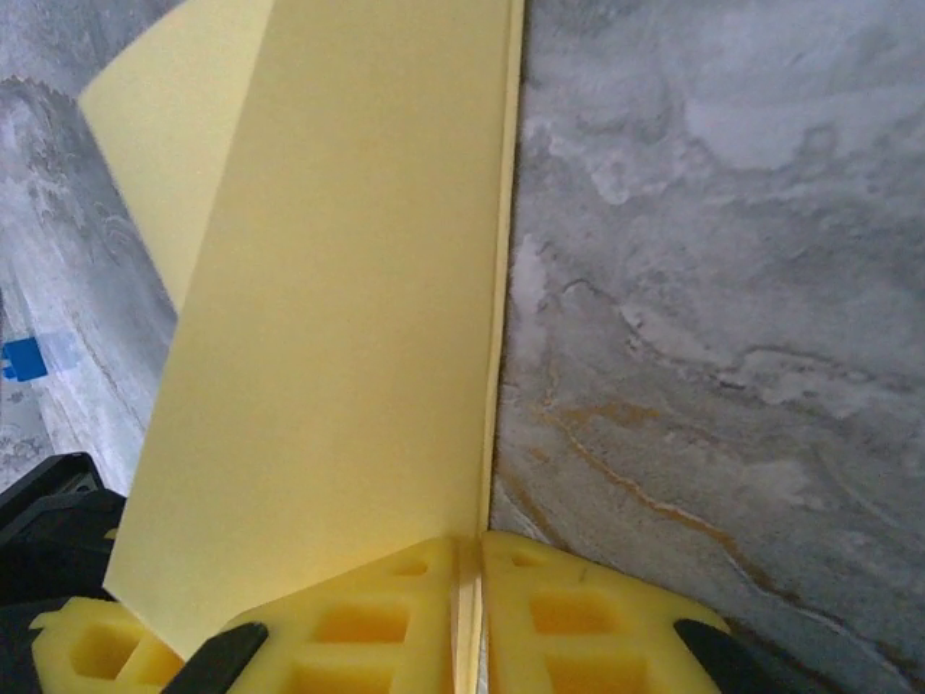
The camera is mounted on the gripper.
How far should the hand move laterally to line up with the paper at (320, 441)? From here, 0.027m to the left.
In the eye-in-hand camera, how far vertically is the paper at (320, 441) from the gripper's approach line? Jog 0.012m up.
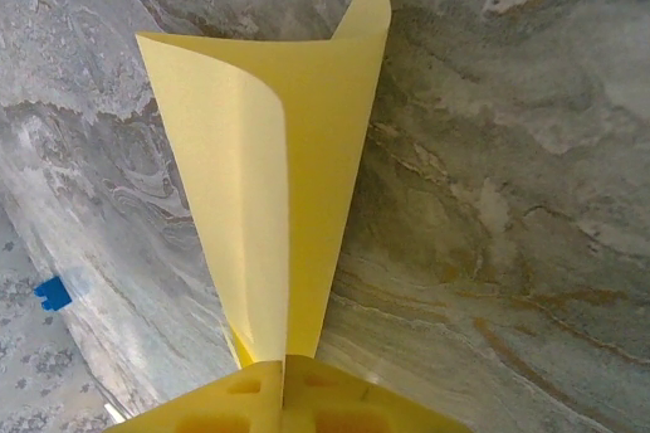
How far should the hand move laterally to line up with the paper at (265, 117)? From here, 0.003m to the left.
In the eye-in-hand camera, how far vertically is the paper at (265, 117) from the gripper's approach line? Jog 0.045m up.
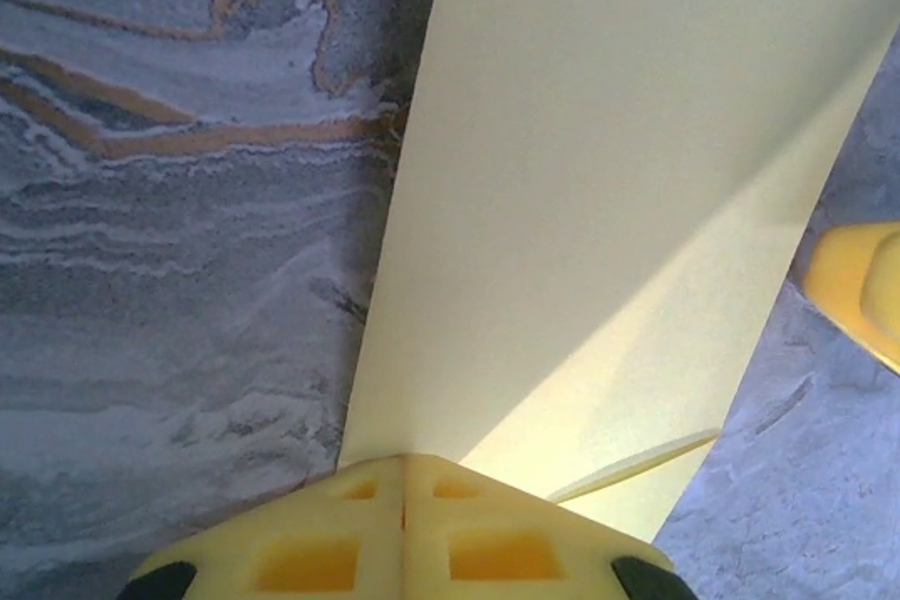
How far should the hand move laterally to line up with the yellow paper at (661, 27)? From here, 0.037m to the right.
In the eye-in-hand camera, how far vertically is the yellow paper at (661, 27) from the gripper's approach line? Jog 0.059m up.
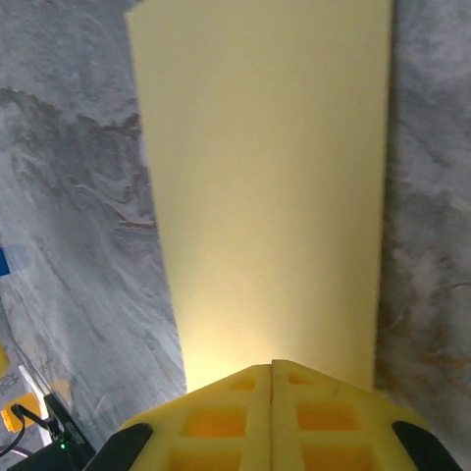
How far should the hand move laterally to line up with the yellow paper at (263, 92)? From here, 0.002m to the left.
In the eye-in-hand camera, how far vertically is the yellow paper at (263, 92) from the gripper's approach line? Jog 0.064m up.
